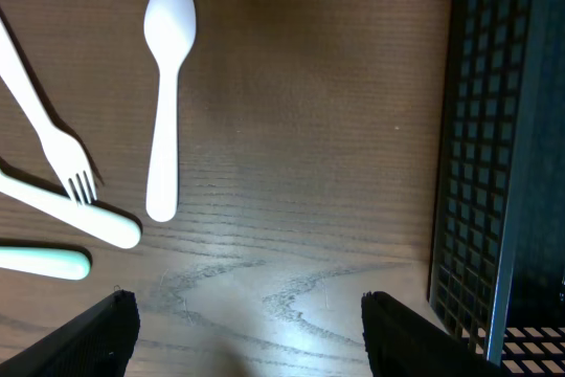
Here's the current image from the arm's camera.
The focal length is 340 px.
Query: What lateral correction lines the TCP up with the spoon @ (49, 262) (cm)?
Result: 14.5 centimeters to the left.
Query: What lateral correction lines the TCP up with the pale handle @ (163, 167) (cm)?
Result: 5.7 centimeters to the left.
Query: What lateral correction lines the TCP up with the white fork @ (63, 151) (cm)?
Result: 12.6 centimeters to the left.
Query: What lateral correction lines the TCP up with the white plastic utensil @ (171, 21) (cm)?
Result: 4.8 centimeters to the left.
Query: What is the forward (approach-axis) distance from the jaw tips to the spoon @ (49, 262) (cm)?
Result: 12.9 centimeters.
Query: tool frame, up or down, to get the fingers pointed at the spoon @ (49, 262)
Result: Down.
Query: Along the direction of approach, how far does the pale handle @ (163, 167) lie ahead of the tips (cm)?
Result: 15.1 centimeters.
